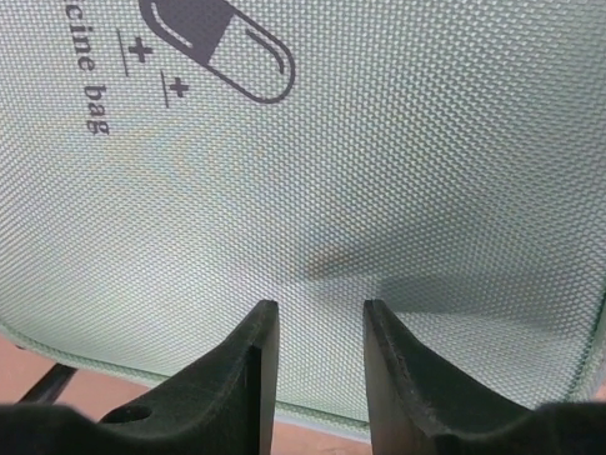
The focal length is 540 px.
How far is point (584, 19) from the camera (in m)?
0.102
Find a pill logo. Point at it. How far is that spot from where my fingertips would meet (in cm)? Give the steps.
Where the fingertips would meet: at (320, 308), depth ≈ 15.0 cm
Pill logo: at (189, 15), depth ≈ 12.3 cm
Ahead = object depth - fingertip depth = 12.3 - 15.0 = -2.7 cm
Right of the fingertips ≈ -3.0 cm
Down from the fingertips ≈ -6.9 cm
Distance = sqrt(ahead^2 + right^2 + down^2) = sqrt((-2.7)^2 + (-3.0)^2 + (-6.9)^2) = 8.0 cm
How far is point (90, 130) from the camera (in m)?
0.147
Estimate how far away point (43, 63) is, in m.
0.139
